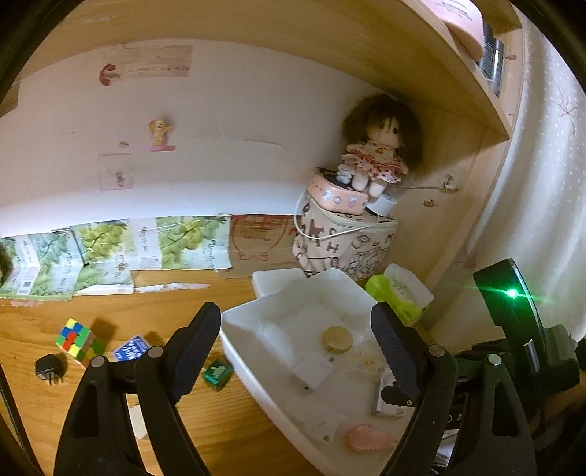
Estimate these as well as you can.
> In this picture, how far from the camera is point (126, 259) (m)? No need to be exact. Tell me briefly.
It's about 0.39 meters away.
> In this picture, how far from the camera is point (306, 139) (m)? No need to be exact. Tell me briefly.
It's about 0.42 meters away.
> In this picture, how far from the camera is point (194, 105) (m)? No need to be exact. Tell me briefly.
It's about 0.29 meters away.
> In this picture, how far from the camera is point (453, 232) (m)? No need to be exact. Tell me briefly.
It's about 0.36 meters away.
> In this picture, how far from the camera is point (441, 196) (m)? No need to be exact. Tell me briefly.
It's about 0.38 meters away.
